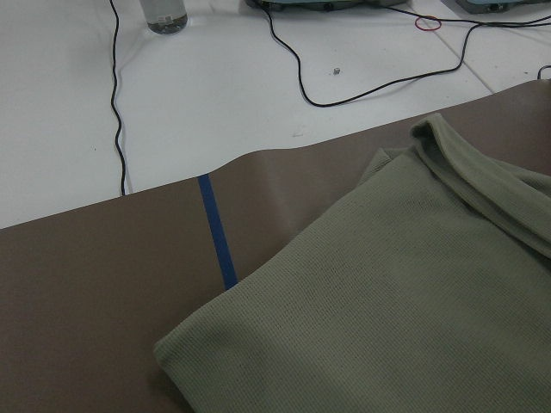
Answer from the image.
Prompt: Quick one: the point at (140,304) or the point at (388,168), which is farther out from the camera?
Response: the point at (388,168)

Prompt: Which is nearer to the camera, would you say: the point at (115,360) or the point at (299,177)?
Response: the point at (115,360)

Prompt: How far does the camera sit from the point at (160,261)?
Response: 312 mm

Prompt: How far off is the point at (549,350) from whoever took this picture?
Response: 255 mm

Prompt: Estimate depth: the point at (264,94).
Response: 578 mm

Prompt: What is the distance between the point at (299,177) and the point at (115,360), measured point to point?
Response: 199 mm

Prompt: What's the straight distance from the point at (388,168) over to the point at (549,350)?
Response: 176 mm

